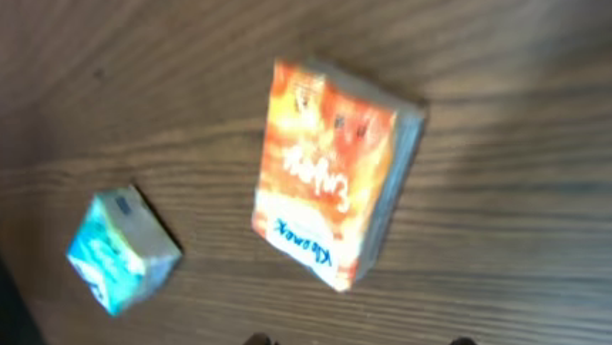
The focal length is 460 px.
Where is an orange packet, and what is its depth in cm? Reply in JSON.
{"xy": [333, 171], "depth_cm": 16.0}
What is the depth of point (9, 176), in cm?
35.9
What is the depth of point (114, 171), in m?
0.282
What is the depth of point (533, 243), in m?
0.164
